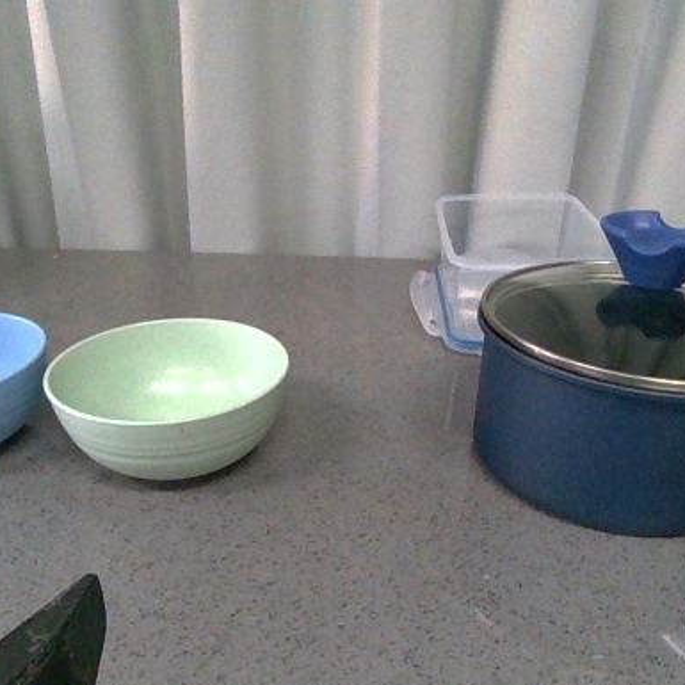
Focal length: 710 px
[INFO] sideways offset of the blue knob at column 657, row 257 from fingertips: right 14.9 centimeters
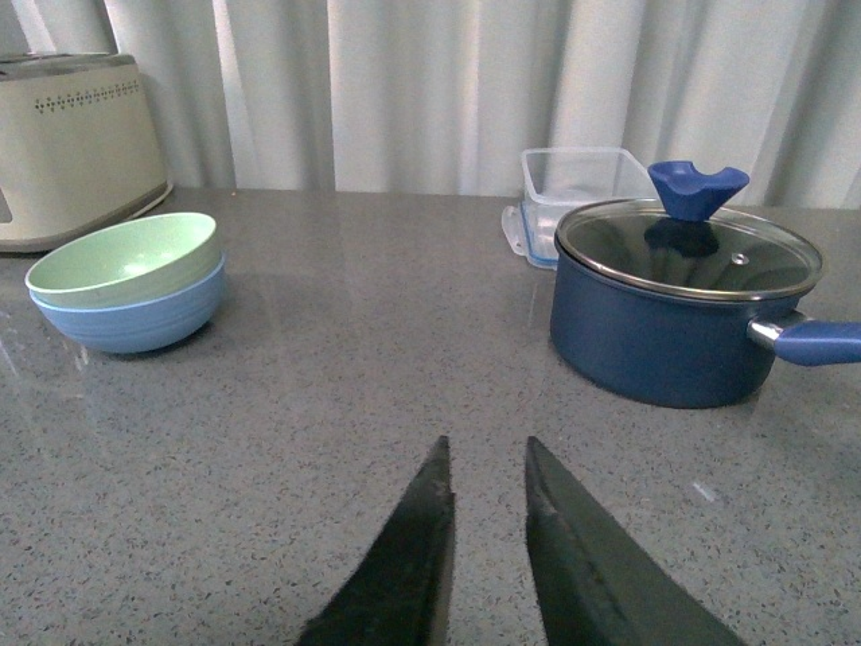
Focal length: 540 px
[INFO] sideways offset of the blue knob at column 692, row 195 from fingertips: right 15.5 centimeters
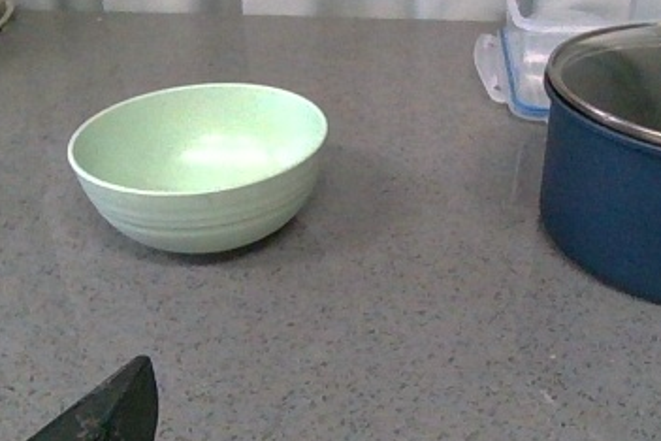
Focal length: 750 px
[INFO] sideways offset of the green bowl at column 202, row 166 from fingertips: left 12.1 centimeters
